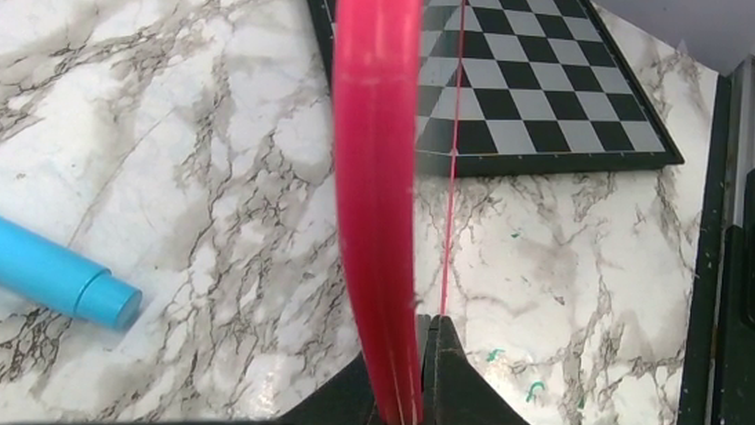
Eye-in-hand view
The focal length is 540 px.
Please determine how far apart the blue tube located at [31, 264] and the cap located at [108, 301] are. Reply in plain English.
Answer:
Somewhere around 4.1 centimeters.
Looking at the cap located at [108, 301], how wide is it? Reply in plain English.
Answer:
I'd put it at 3.0 centimeters.
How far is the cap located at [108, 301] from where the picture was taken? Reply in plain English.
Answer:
Roughly 28.1 centimeters.
